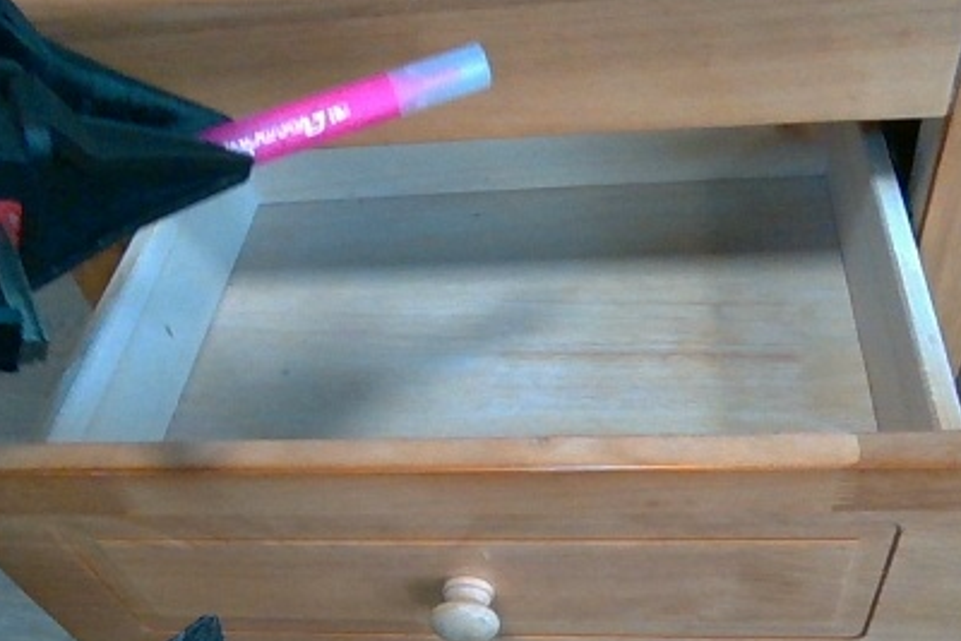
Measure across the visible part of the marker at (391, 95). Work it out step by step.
True span ≈ 8.3 cm
Edges: (235, 148), (488, 63)
Span in the image = √((488 - 235)² + (148 - 63)²) = 267 px
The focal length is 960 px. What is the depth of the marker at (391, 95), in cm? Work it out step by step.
Depth = focal length · true span / span in the image = 960 · 8.3 / 267 = 29.8 cm
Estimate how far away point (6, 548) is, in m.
0.36
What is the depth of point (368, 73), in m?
0.38
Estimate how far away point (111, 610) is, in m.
0.39
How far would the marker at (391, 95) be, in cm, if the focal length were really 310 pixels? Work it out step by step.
Depth = focal length · true span / span in the image = 310 · 8.3 / 267 = 9.6 cm
